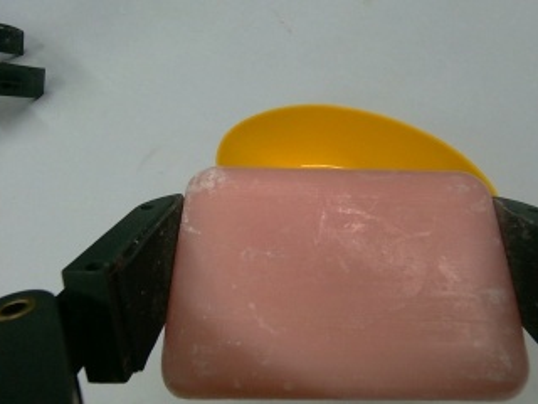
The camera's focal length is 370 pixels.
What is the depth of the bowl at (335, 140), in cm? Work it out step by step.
Physical size ≈ 10.8 cm
Edge pixels: (229, 130), (464, 155)
Size in pixels = √((464 - 229)² + (155 - 130)²) = 236 px
Distance from the camera = focal length × physical size / size in pixels = 370 × 10.8 / 236 = 16.9 cm
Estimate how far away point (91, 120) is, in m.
0.275
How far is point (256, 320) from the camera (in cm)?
7.2
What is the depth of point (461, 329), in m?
0.072
